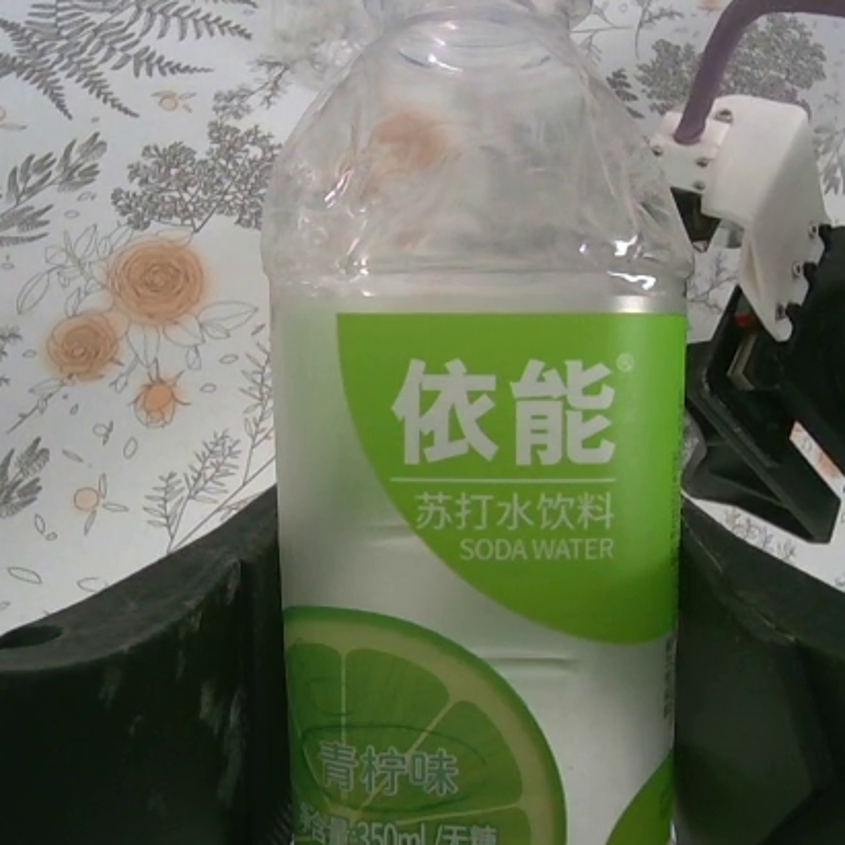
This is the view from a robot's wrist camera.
What's the distance from my viewpoint to the green label?
93 mm.
Do you know how wide the green label is?
37 mm.
